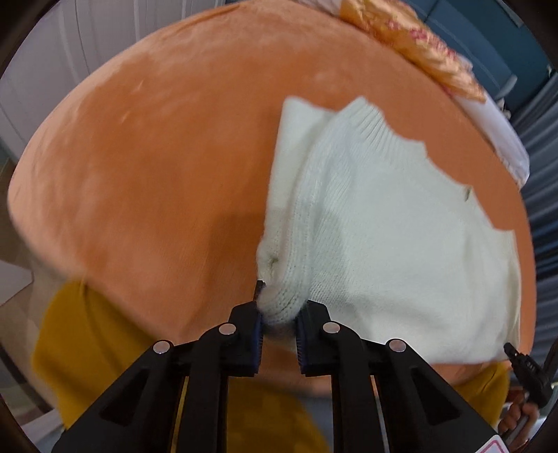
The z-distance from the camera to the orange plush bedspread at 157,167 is 6.0 inches.
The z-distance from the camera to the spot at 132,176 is 5.7 inches.
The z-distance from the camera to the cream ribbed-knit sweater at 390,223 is 7.5 inches.
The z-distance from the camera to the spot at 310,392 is 5.8 inches.
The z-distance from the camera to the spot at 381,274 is 6.7 inches.
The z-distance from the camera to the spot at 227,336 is 2.8 inches.
